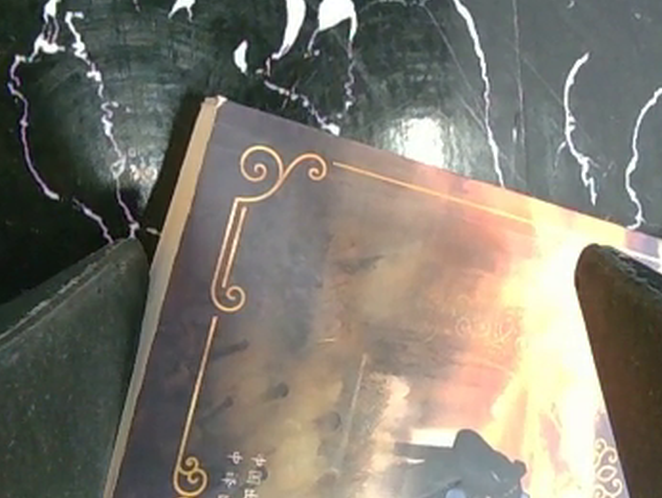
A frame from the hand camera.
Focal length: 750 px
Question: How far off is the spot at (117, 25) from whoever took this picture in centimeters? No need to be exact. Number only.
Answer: 15

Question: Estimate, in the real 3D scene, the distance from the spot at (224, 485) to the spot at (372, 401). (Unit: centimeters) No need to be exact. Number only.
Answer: 3

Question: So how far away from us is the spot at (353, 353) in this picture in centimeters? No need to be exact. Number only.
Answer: 15

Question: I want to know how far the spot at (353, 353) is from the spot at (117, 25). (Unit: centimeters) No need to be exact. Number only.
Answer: 8

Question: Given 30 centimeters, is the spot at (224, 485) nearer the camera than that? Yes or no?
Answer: Yes

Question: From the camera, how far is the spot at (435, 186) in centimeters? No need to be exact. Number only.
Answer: 15

